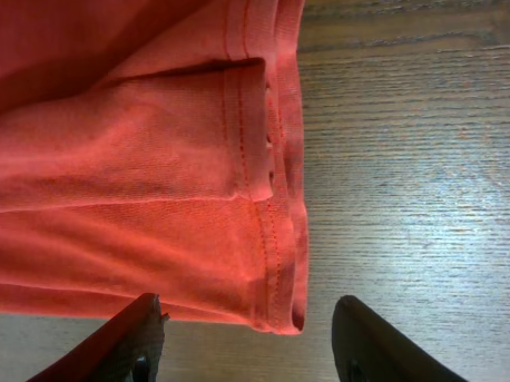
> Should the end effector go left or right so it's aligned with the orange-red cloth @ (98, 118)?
left
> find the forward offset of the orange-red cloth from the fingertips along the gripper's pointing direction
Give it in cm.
5.5
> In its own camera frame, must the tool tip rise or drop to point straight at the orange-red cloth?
up
